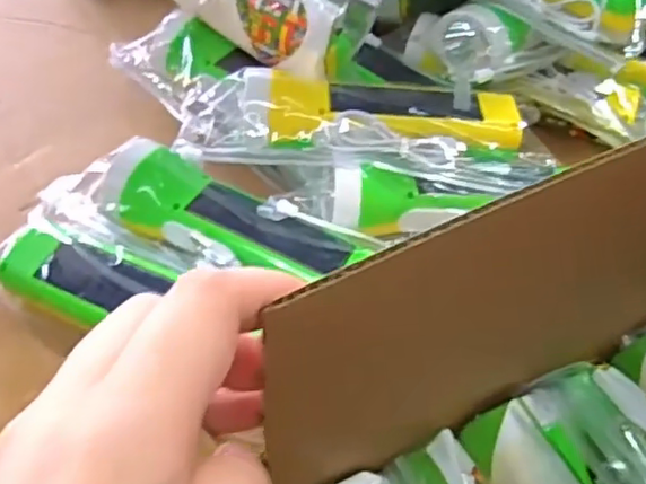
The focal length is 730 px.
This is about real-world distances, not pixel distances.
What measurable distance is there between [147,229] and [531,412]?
221 mm

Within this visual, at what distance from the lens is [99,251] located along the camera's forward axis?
386 millimetres

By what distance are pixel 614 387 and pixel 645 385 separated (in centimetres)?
2.6

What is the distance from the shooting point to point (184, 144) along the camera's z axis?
41.0cm

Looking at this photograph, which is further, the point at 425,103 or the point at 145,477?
the point at 425,103

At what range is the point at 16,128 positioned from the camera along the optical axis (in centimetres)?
50.1

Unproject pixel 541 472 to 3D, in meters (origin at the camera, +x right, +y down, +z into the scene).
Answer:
(0.086, 0.089, 0.292)

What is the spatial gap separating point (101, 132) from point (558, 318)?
33.7cm

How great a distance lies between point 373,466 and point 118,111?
34.4 cm

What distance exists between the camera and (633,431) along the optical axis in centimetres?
30.0

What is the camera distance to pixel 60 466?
130mm

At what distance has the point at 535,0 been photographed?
18.14 inches

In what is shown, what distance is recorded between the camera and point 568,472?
0.29 meters

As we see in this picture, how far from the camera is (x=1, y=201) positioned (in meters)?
0.46

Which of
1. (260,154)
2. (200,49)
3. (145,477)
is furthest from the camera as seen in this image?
(200,49)

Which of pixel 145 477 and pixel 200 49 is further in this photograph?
pixel 200 49

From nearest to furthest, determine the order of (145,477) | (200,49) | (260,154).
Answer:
(145,477) < (260,154) < (200,49)

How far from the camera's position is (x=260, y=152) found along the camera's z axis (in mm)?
407

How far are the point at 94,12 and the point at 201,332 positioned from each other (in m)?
0.53

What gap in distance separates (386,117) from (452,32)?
112 mm

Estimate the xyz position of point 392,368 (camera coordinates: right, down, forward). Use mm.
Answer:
(31, 56, 332)

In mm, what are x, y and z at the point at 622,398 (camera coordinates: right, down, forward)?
(125, 65, 306)
